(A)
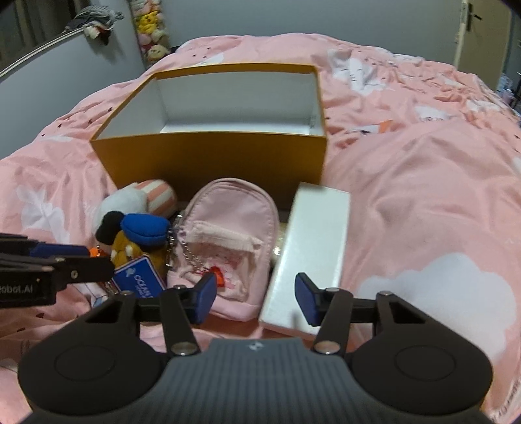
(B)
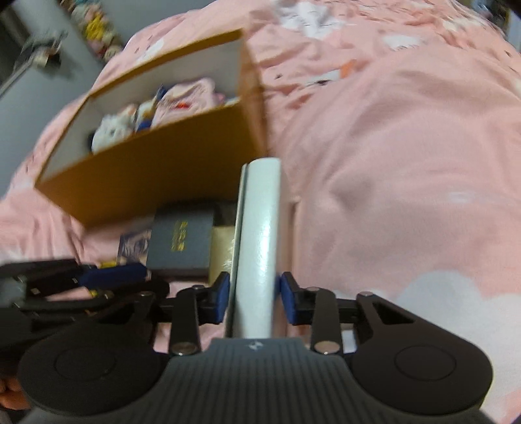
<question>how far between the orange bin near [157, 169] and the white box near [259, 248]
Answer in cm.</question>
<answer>Roughly 14.2cm</answer>
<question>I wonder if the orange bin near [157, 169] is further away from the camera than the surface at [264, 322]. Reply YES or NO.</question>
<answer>YES</answer>
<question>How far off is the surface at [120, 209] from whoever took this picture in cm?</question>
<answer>Roughly 27.6cm</answer>
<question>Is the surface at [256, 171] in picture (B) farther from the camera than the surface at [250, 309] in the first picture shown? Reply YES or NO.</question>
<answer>NO</answer>
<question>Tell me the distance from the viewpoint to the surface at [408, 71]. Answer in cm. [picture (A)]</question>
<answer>Roughly 65.5cm</answer>
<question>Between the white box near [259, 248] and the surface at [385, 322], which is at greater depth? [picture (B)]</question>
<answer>The white box near [259, 248]</answer>
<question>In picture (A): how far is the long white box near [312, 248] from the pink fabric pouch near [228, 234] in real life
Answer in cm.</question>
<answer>Roughly 8.0cm</answer>
